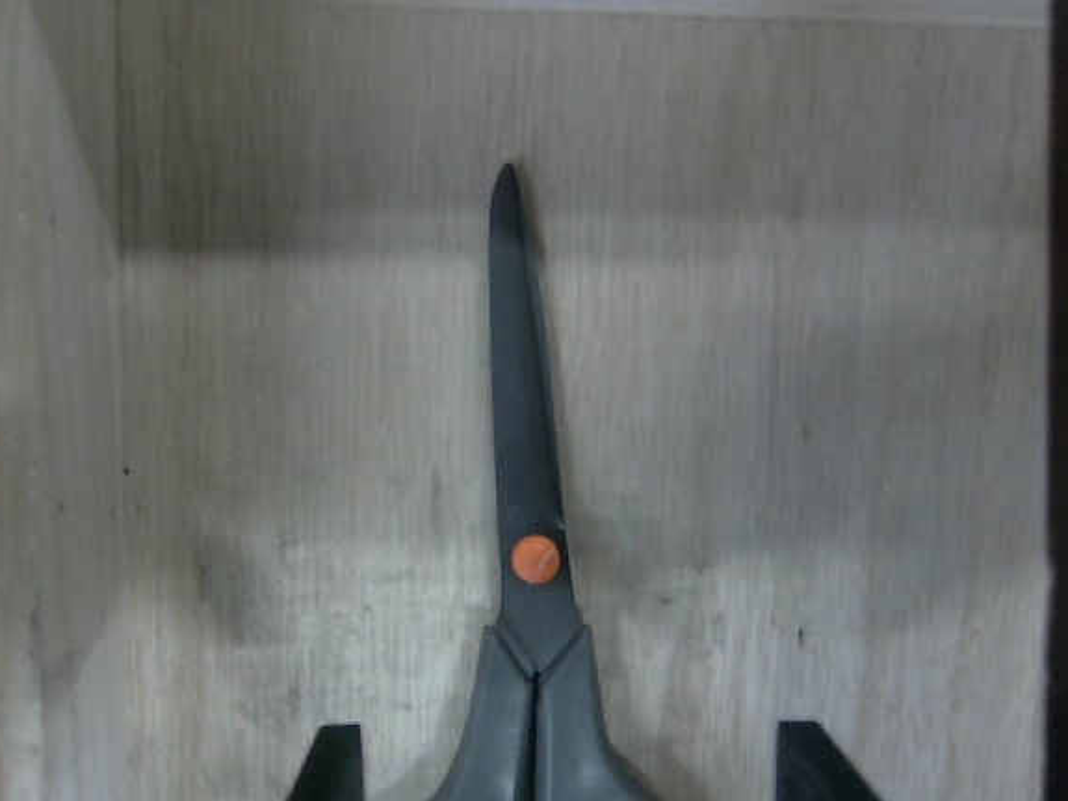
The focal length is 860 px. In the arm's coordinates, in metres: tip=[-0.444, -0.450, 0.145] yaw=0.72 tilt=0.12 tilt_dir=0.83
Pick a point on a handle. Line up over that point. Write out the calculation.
Handle: pixel (587, 790)
Spot straight below the gripper: (549, 719)
Error right in the picture ≈ 0.007 m
Error up in the picture ≈ -0.016 m
Picture right, in the arm's axes = (cos(yaw), sin(yaw)) = (cos(0.72), sin(0.72)) = (0.752, 0.659)
Picture up, in the arm's axes = (-sin(yaw), cos(yaw)) = (-0.659, 0.752)
Move = error right × picture right + error up × picture up = 0.007 × (0.752, 0.659) + (-0.016) × (-0.659, 0.752) = (0.016, -0.007) m
New position = tip + move = (-0.444, -0.450) + (0.016, -0.007) = (-0.428, -0.457) m
Distance to move = √(0.016² + (-0.007)²) = 0.017 m
Lined up to begin with (within 0.02 m)? 0.017 < 0.02, so yes
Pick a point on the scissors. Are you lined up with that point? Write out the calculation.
Scissors: pixel (537, 779)
Spot straight below the gripper: (549, 719)
Error right in the picture ≈ -0.003 m
Error up in the picture ≈ -0.014 m
Picture right, in the arm's axes = (cos(yaw), sin(yaw)) = (cos(0.72), sin(0.72)) = (0.752, 0.659)
Picture up, in the arm's axes = (-sin(yaw), cos(yaw)) = (-0.659, 0.752)
Move = error right × picture right + error up × picture up = -0.003 × (0.752, 0.659) + (-0.014) × (-0.659, 0.752) = (0.007, -0.013) m
New position = tip + move = (-0.444, -0.450) + (0.007, -0.013) = (-0.437, -0.463) m
Distance to move = √(0.007² + (-0.013)²) = 0.015 m
Lined up (within 0.02 m)? 0.015 < 0.02, so yes
